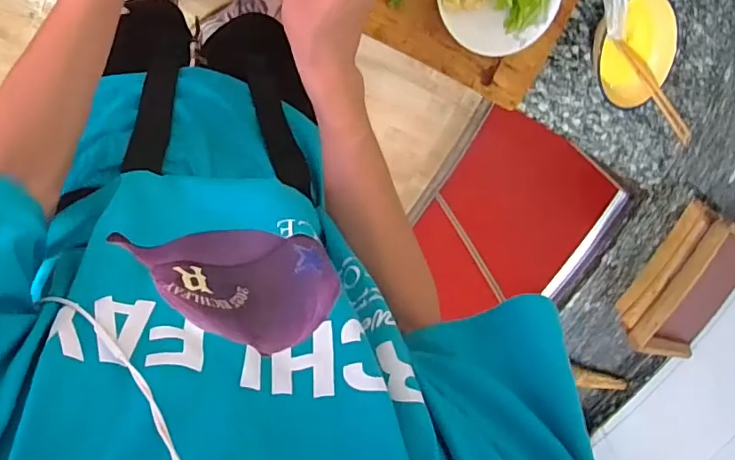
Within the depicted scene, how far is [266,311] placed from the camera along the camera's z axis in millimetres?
309

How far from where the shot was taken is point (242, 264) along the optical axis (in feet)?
1.093

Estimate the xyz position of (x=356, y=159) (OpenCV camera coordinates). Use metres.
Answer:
(-0.008, -0.055, 0.432)

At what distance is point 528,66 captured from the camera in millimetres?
690

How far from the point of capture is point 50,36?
310 mm

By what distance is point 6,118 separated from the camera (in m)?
0.297

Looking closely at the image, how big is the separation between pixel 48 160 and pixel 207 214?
0.385ft

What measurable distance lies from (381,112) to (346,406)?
1302mm

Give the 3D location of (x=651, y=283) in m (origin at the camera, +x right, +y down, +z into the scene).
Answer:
(0.623, 0.140, 1.058)

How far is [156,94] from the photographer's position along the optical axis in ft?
1.538

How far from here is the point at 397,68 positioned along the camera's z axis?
1436 millimetres

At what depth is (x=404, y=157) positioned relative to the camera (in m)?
1.595

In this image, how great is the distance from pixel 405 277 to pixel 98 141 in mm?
284

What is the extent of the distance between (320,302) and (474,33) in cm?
43.3

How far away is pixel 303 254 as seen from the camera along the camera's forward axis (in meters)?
0.334

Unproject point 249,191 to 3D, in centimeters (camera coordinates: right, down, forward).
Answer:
(-9.1, -3.0, 41.2)
